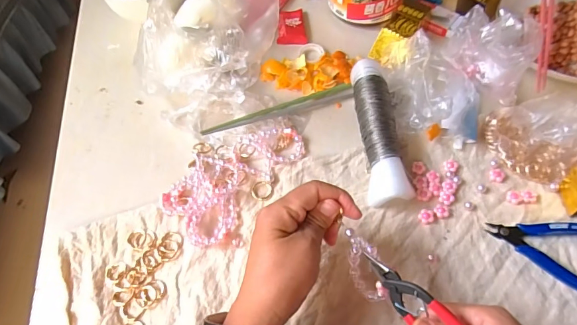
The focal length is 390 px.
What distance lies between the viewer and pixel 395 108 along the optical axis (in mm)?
491

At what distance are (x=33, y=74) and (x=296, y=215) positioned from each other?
3.984 feet

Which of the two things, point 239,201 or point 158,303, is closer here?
point 158,303

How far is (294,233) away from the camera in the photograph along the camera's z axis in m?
0.312

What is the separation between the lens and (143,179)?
46.5 cm

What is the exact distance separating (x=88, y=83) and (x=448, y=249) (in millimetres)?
509

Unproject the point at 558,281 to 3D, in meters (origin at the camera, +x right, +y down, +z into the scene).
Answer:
(0.259, 0.114, 0.363)

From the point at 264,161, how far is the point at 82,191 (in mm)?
213

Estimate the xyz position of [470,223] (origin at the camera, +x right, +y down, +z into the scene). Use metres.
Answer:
(0.189, 0.063, 0.398)

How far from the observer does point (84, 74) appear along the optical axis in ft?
1.843

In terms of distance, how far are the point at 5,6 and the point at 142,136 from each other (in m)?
0.961

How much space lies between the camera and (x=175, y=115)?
0.508 m

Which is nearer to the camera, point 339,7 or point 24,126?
point 339,7

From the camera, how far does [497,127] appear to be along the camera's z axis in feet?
1.453

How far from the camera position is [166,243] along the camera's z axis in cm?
41.6

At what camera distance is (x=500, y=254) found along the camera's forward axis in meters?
0.379

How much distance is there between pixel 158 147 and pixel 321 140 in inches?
7.99

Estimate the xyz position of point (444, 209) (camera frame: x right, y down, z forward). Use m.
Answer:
(0.165, 0.049, 0.406)

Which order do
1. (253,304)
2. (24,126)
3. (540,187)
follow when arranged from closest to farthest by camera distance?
(253,304) < (540,187) < (24,126)

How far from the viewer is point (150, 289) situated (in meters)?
0.391

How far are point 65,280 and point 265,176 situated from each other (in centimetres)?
23.0

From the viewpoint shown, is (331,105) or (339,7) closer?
(331,105)

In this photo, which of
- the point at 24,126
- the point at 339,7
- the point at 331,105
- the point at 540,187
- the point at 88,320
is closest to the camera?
the point at 88,320
